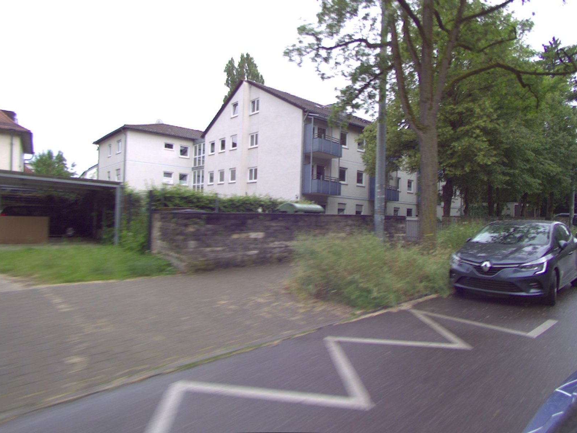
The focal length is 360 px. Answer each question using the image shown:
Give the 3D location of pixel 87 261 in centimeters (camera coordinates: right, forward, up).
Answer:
(-481, 847, -102)

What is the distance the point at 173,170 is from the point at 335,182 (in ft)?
58.7

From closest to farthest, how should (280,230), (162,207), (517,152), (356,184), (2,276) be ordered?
1. (2,276)
2. (280,230)
3. (162,207)
4. (517,152)
5. (356,184)

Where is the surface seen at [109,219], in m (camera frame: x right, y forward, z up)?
(-7.08, 13.98, -0.10)

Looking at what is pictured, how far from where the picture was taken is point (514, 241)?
703 centimetres

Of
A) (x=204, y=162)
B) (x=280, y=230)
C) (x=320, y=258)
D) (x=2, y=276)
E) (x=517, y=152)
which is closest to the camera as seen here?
(x=320, y=258)

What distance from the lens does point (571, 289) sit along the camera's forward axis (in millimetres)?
7571

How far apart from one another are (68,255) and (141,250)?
1.88m

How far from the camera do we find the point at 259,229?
9555mm

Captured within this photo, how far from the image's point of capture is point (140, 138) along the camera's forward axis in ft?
109

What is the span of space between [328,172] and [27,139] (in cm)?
2759

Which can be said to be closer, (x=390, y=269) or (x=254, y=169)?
(x=390, y=269)

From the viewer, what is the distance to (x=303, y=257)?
6608 millimetres

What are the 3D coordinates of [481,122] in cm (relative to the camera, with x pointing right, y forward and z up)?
(835, 1571, 395)

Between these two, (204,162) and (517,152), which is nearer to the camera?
(517,152)

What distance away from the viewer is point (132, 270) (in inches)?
306

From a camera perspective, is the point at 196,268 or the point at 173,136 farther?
the point at 173,136

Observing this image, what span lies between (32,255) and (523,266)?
1098 centimetres

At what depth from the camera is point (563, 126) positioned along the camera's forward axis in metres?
30.0

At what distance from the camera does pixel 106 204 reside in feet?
46.7

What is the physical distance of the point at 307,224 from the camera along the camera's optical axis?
10.7 metres

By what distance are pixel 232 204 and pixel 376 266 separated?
739cm

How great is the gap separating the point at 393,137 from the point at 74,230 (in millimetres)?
16704
